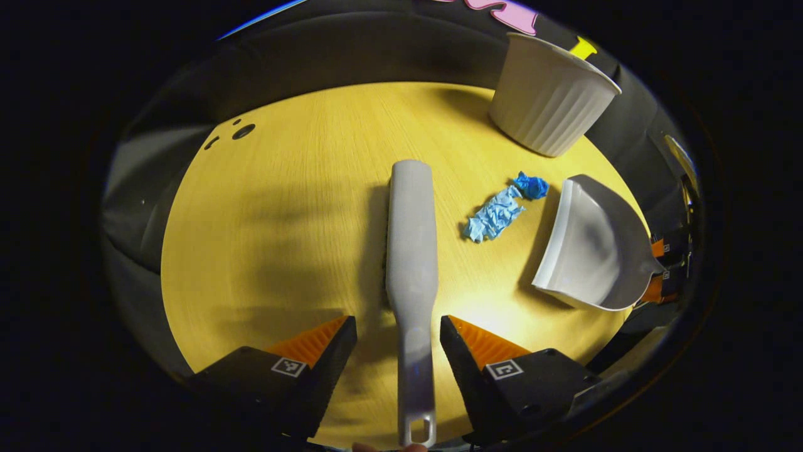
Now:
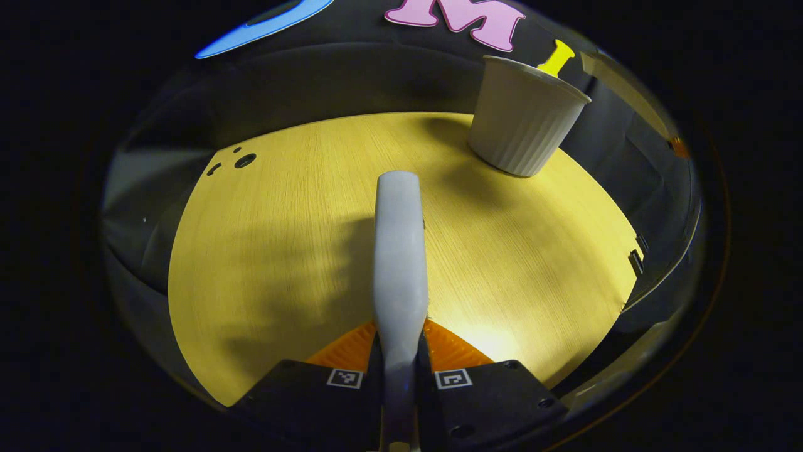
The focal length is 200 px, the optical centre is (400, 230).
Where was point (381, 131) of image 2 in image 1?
[392, 99]
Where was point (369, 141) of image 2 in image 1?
[377, 109]
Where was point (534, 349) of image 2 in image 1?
hidden
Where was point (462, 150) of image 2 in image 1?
[483, 124]
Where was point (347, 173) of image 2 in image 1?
[348, 140]
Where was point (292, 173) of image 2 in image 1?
[292, 142]
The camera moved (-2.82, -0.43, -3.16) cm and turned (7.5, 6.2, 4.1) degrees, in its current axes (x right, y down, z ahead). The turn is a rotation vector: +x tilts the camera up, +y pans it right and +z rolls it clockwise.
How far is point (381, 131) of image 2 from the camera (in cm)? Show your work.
In image 1: (392, 99)
Lens distortion: too large to triangulate
Depth by eye ~ 35.8 cm
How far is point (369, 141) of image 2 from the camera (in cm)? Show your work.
In image 1: (377, 109)
Lens distortion: too large to triangulate
Depth by eye ~ 33.4 cm
